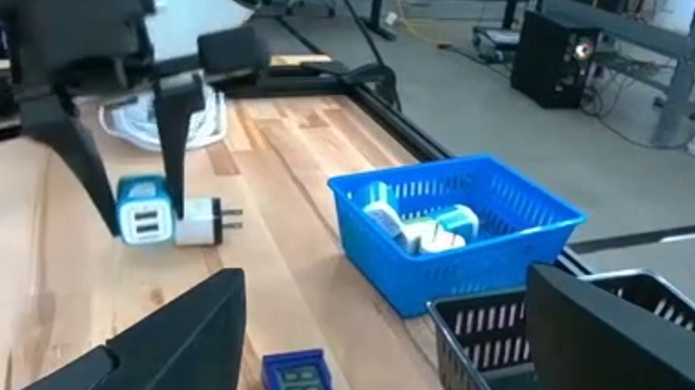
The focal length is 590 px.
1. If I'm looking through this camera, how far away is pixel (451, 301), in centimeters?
32.4
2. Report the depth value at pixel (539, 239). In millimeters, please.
394
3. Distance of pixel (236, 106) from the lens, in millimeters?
728
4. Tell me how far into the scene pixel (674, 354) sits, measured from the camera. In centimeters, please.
7.0
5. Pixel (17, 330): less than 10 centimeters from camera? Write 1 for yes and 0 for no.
0
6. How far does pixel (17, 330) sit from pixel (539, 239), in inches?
13.0
